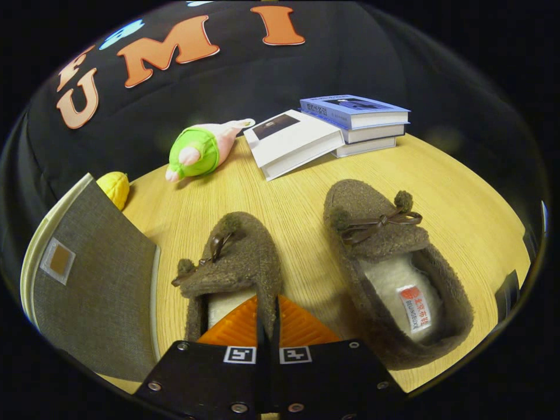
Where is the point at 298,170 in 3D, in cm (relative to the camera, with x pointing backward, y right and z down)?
(-35.5, 3.5, -8.7)

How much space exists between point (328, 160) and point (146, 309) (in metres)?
0.41

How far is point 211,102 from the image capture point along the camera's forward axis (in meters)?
0.54

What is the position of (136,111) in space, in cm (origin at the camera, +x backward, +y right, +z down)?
(-45.5, -51.1, -42.7)

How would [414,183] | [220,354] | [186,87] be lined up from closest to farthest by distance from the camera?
[220,354] < [414,183] < [186,87]

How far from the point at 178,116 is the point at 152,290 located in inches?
25.25

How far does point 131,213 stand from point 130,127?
42.7 cm

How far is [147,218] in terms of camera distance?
33.9 centimetres

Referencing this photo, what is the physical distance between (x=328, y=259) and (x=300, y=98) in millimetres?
667

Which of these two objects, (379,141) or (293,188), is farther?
(379,141)

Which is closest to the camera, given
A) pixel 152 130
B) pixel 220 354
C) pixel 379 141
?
pixel 220 354

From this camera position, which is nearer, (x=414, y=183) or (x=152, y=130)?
(x=414, y=183)

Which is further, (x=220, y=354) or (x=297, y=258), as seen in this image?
(x=297, y=258)

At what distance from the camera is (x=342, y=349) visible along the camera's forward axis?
0.06 m

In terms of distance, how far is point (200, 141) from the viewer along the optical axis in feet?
1.09

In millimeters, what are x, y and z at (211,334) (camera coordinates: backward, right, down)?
(-79, -37, 78)

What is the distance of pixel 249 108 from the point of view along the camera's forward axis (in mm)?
584

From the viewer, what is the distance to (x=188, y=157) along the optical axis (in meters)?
0.32

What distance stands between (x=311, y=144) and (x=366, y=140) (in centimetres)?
12.1

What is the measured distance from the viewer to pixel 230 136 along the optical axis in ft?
1.23

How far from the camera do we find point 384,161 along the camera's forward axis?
0.33 meters

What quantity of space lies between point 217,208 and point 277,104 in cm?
53.3

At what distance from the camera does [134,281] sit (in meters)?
0.16
